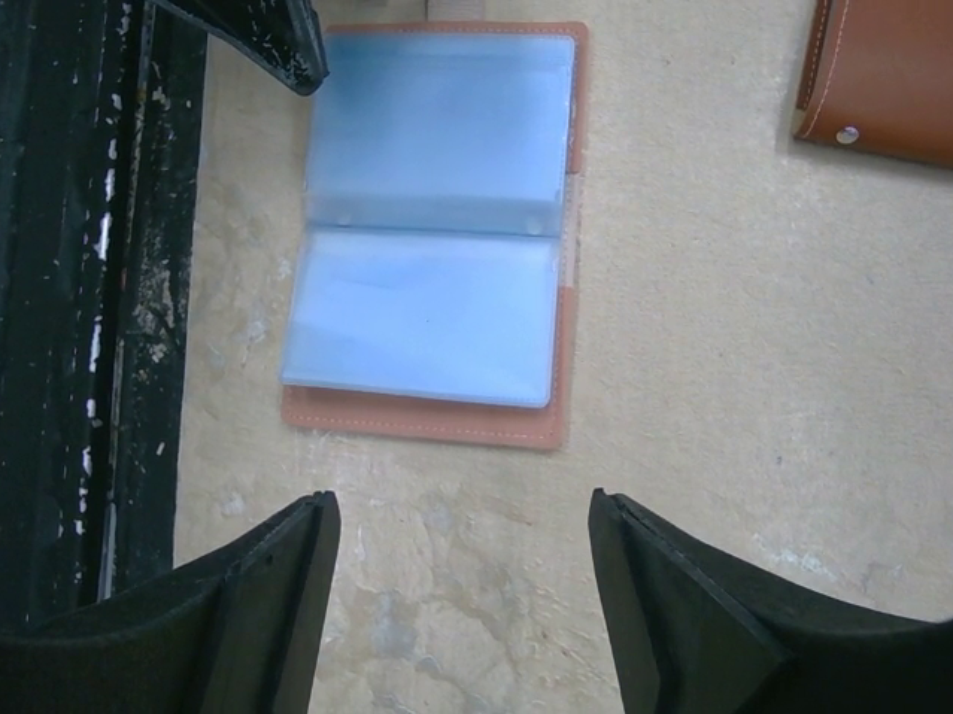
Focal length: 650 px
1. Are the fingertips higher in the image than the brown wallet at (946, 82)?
no
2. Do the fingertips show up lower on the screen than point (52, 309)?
yes
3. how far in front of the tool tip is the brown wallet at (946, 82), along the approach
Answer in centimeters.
13.4 centimeters
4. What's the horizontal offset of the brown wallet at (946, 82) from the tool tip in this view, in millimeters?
right: 162 millimeters
